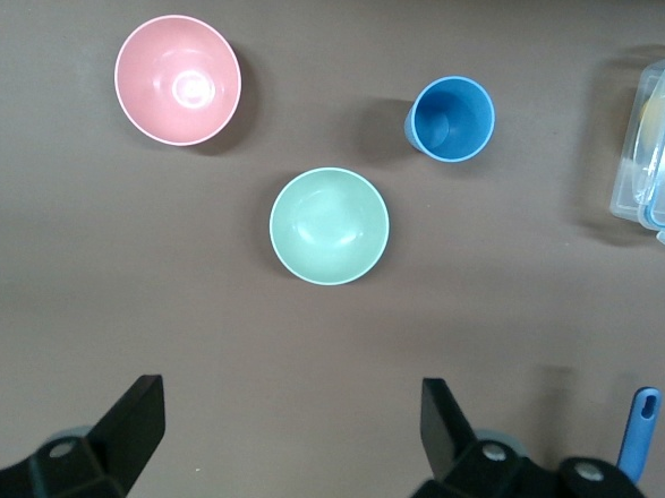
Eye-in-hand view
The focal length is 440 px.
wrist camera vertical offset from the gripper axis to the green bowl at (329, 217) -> 2.8cm up.
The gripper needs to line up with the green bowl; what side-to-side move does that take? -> 1.9cm right.
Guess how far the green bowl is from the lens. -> 54.5cm.
